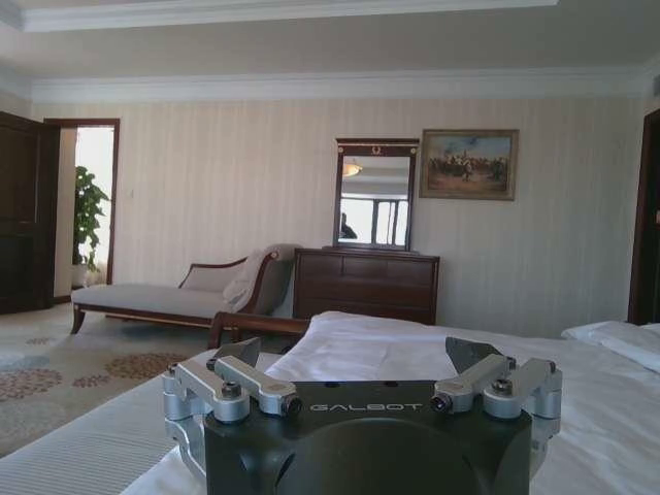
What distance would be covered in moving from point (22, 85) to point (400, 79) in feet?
12.691

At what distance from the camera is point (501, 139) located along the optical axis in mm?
3444

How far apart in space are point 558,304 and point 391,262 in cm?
149.8

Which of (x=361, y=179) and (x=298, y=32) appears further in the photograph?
(x=361, y=179)

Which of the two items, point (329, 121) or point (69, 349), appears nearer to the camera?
point (69, 349)

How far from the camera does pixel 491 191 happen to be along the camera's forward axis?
347.0 cm

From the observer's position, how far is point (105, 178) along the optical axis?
4365mm

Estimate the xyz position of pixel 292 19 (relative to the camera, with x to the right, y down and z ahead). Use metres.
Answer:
(-0.266, -1.619, 2.802)

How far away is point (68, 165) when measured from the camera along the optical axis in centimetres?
443.4

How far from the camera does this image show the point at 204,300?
132.18 inches

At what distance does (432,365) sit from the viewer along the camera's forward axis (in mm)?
1097

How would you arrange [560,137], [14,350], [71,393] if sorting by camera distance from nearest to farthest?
[71,393] < [14,350] < [560,137]

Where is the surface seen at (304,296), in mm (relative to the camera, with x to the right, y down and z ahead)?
(-211, 361, 3309)

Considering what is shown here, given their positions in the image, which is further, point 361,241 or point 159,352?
point 361,241

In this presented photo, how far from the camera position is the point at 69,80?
13.776 feet

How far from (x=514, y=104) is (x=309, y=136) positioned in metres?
1.796

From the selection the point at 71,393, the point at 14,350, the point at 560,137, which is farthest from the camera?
the point at 560,137

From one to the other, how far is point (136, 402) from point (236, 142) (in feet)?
10.293

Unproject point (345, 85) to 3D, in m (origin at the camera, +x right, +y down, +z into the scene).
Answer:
(0.140, -1.527, 3.697)

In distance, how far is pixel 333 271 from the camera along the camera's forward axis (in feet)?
10.701

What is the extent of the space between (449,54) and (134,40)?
251.3 cm

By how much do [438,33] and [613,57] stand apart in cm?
141.6

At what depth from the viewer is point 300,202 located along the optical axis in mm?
3800
